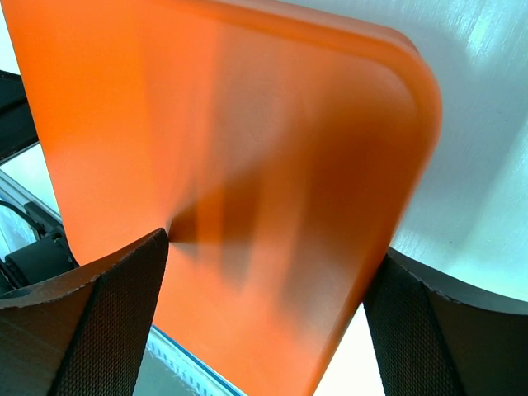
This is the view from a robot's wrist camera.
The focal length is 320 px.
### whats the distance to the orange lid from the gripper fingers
Approx. 6.6cm.

